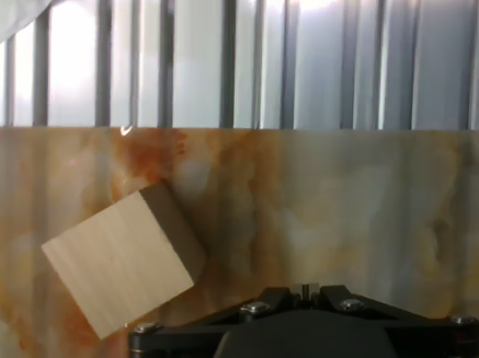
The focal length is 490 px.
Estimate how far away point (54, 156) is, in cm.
32.3
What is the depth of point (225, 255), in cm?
33.1
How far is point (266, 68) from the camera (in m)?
0.328
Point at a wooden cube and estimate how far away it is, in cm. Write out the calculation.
Position in the image: (126, 258)
Opposite edges: (71, 292), (188, 224)
Span in pixels = sqrt((188 - 71)^2 + (292 - 224)^2) = 135 px
Actual span ≈ 7.5 cm
Depth = focal length * actual span / span in pixels = 490 * 7.5 / 135 = 27.2 cm
